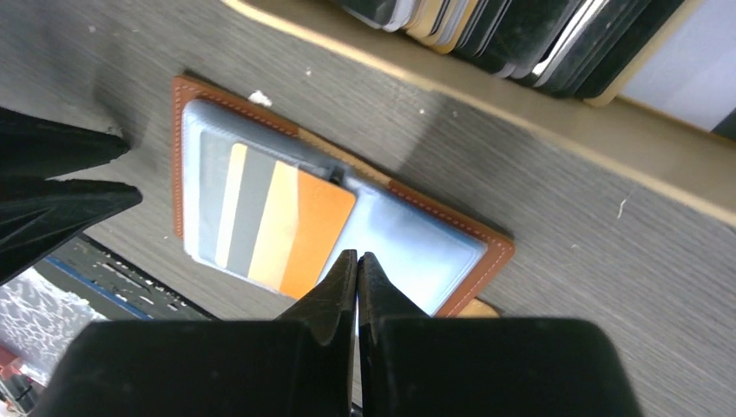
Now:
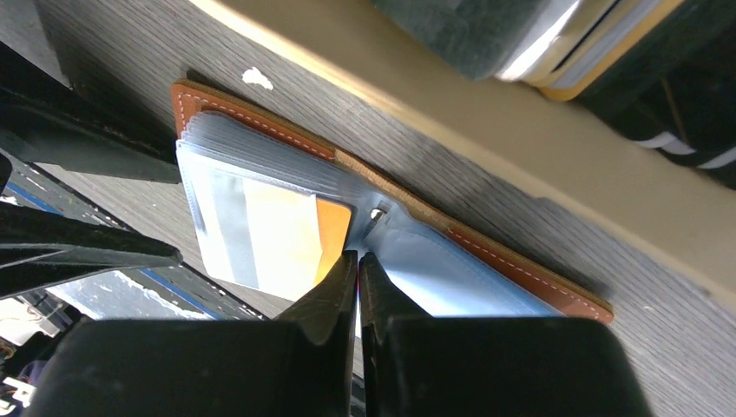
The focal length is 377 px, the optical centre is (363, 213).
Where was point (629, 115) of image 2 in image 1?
[486, 57]
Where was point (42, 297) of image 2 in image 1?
[26, 389]
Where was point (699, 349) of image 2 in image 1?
[625, 279]
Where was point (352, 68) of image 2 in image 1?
[321, 32]
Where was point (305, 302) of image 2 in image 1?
on the gripper
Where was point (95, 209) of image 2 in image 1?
[107, 255]
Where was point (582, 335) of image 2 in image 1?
on the gripper
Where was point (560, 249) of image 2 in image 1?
[498, 204]
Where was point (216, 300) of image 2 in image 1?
hidden
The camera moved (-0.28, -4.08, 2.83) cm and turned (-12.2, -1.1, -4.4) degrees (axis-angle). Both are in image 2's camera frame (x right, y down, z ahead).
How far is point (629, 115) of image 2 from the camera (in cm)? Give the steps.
In image 1: (486, 57)
Lens distortion: small
With the camera's turn undone = (486, 57) rotated by (12.2, 1.1, 4.4) degrees = (526, -37)
Parallax in y = -37 − 115 = -152 px
Pixels from centre = -37 − 213 = -250 px
Depth = (focal length × move down − pixels from centre × move ahead) / parallax = (377 × (-4.08) − (-250) × 2.83) / (-152) = (-1538.16 − (-707.5)) / (-152) = -830.66 / (-152) = 5.5 cm
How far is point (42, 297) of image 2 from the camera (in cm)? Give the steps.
In image 1: (26, 389)
Lens distortion: small
With the camera's turn undone = (26, 389) rotated by (12.2, 1.1, 4.4) degrees = (51, 274)
Parallax in y = 274 − 297 = -23 px
Pixels from centre = 274 − 213 = 61 px
Depth = (focal length × move down − pixels from centre × move ahead) / parallax = (377 × (-4.08) − 61 × 2.83) / (-23) = (-1538.16 − 172.63) / (-23) = -1710.79 / (-23) = 74.4 cm
